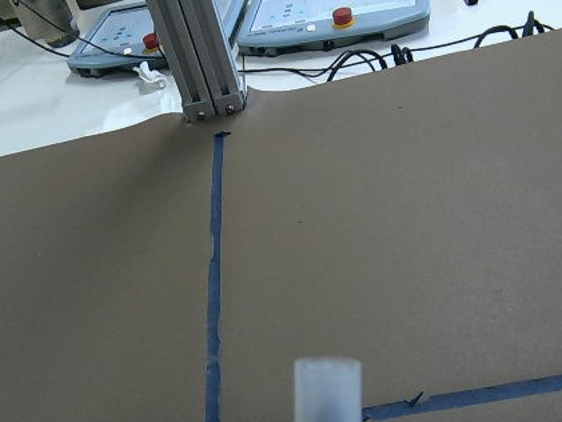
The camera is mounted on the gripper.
Kindly provide the distance between point <342, 307> and point <462, 349>. (Unit: m) Answer: roughly 0.089 meters
Kindly provide the distance between point <409, 43> and point <323, 217>. (Unit: m) Answer: roughly 0.482 meters
Kindly provide the distance between point <446, 230> and point <54, 358>. (Unit: m) Answer: roughly 0.318 meters
Estimate the camera's range to point <342, 307>. (Unit: m) Answer: It's about 0.446 meters away.
What depth would a depth sensor at the camera report for point <54, 358>, in m? Answer: Approximately 0.470 meters.
Along the viewing direction, how far away is point <323, 217>, in m? Answer: 0.522 meters.
